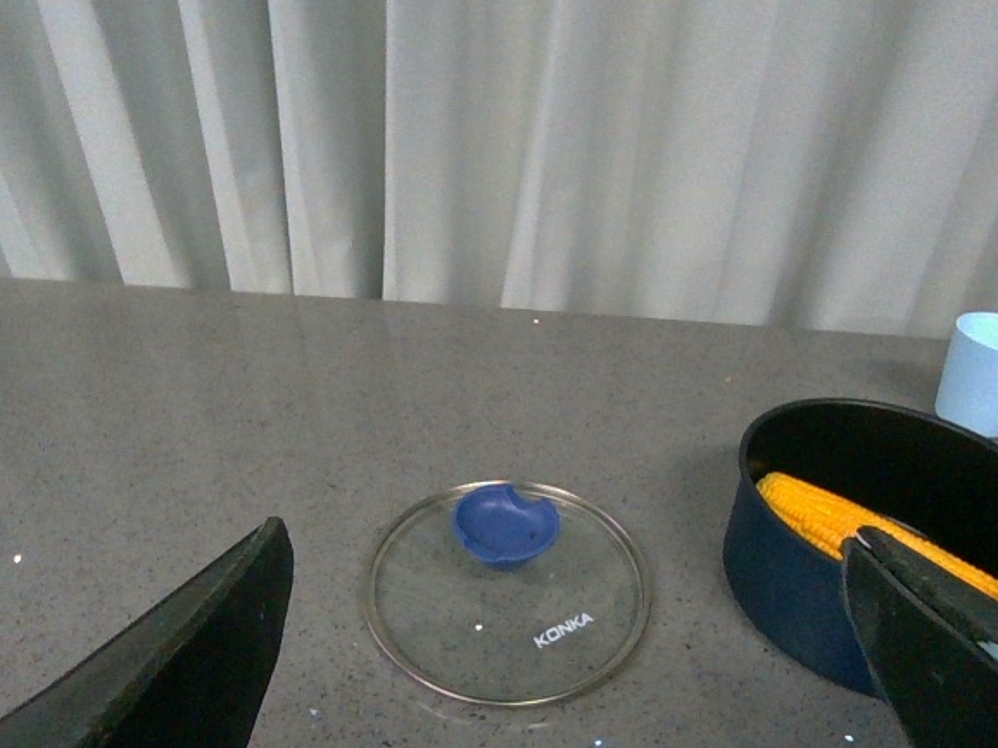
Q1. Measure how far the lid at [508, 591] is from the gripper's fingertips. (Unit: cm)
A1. That's about 31.8cm.

